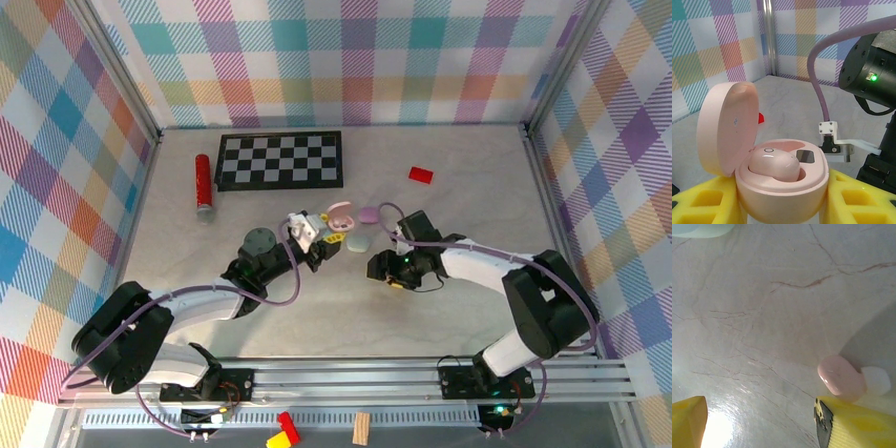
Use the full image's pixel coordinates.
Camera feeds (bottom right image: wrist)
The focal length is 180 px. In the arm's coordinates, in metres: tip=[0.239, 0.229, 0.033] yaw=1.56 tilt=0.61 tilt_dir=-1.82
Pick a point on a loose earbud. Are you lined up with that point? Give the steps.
Loose earbud: at (841, 376)
Where the gripper would land if it went straight down: (781, 384)
Offset right in the image ≈ 0.033 m
Offset up in the image ≈ 0.017 m
Image right, in the arm's axes = (cos(yaw), sin(yaw)) = (cos(1.56), sin(1.56)) = (0.011, 1.000)
Image up, in the arm's axes = (-sin(yaw), cos(yaw)) = (-1.000, 0.011)
Move = offset right × image right + offset up × image up = 0.033 × (0.011, 1.000) + 0.017 × (-1.000, 0.011) = (-0.017, 0.033) m
New position = tip + move = (0.239, 0.229) + (-0.017, 0.033) = (0.222, 0.262) m
Length of the move = √((-0.017)² + 0.033²) = 0.037 m
Lined up (within 0.02 m)? 0.037 ≥ 0.02, so no
